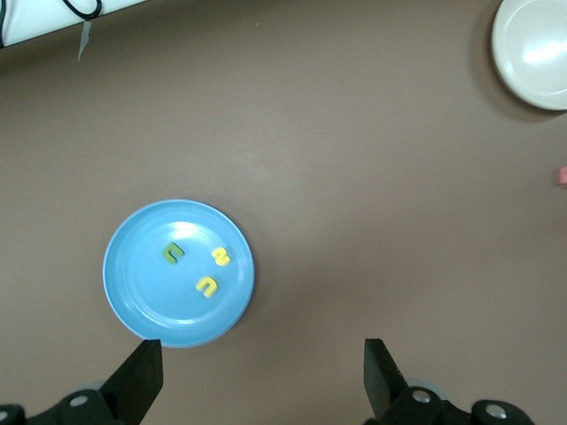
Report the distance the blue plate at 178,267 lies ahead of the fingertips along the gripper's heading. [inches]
~11.9 inches
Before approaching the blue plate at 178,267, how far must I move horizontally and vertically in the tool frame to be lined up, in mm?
138 millimeters left, then 35 millimeters down
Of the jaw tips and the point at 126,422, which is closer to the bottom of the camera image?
the point at 126,422
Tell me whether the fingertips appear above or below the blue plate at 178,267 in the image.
below
